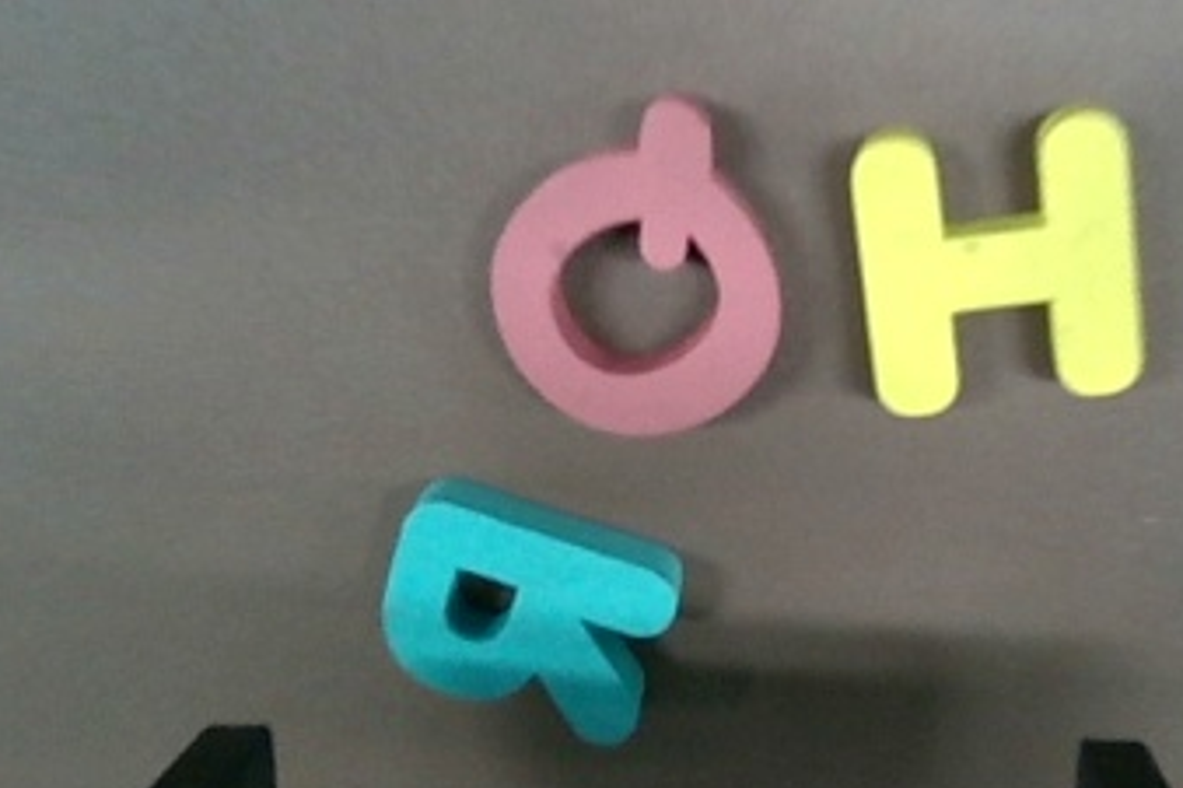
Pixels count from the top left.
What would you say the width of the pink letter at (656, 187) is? 31 mm
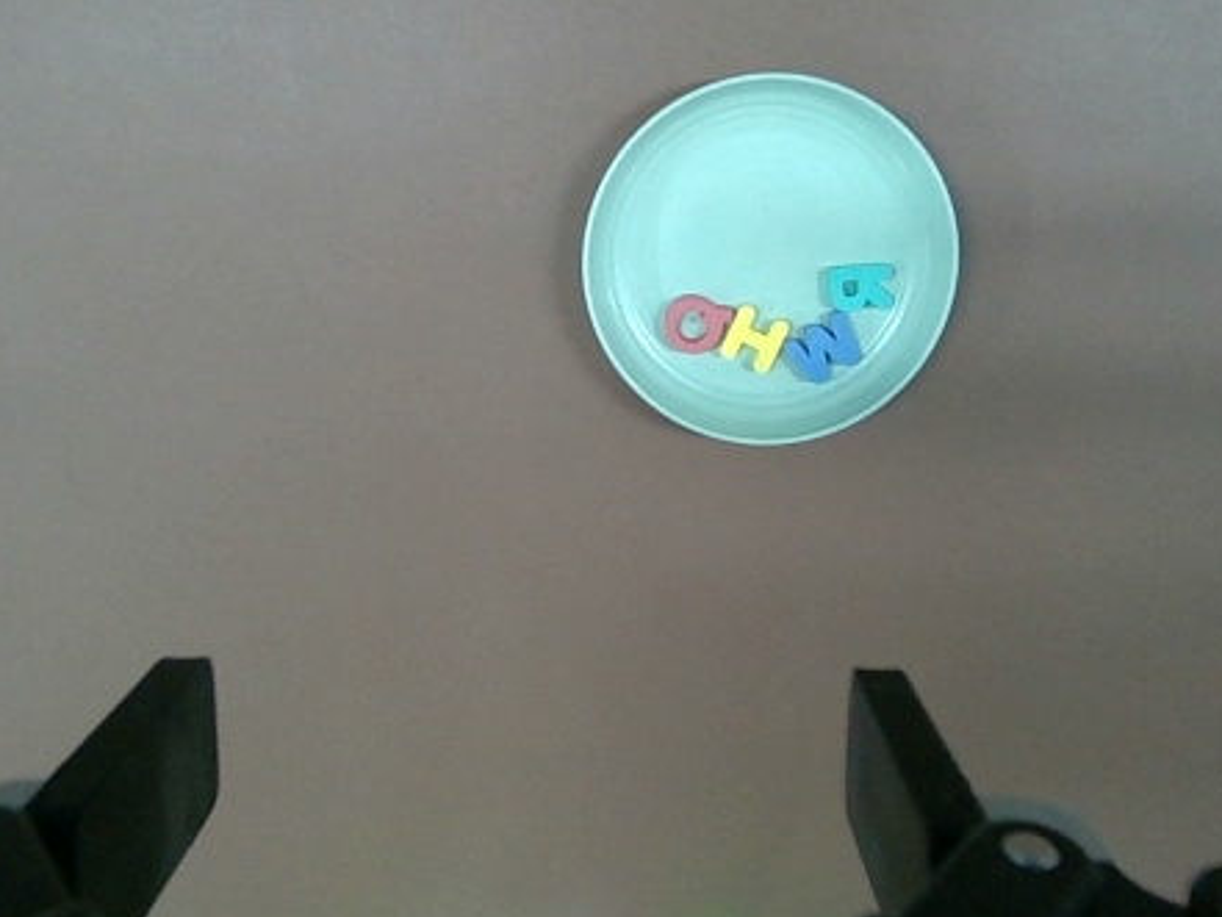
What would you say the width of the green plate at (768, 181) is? 198 mm
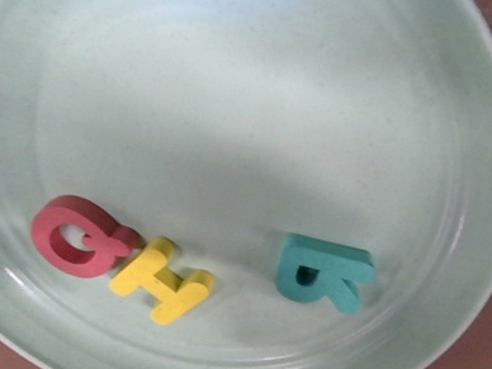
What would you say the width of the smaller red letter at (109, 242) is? 32 mm
